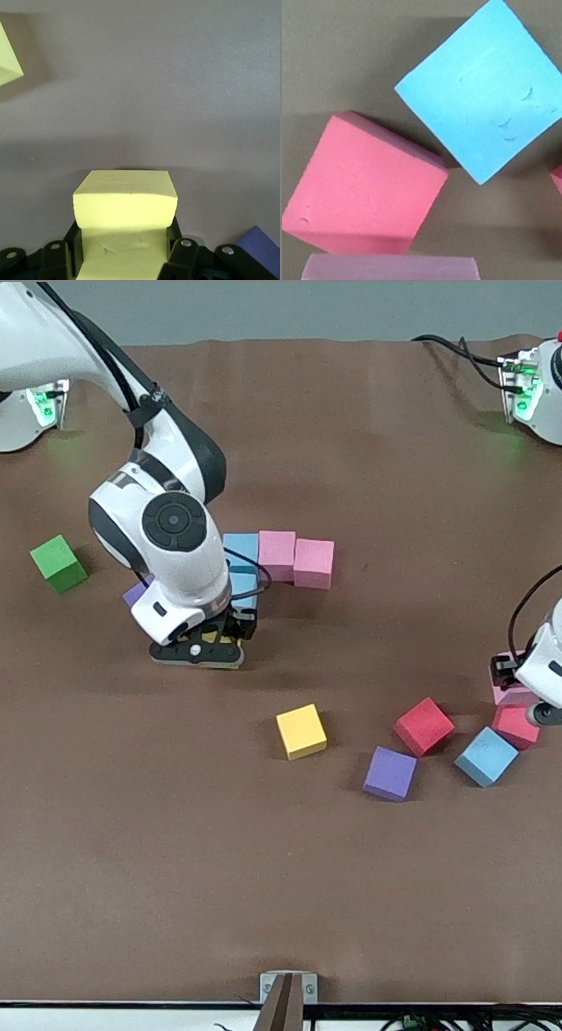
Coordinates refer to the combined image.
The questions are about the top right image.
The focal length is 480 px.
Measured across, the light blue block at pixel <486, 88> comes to 61 millimeters.
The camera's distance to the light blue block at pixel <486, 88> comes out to 213 millimeters.
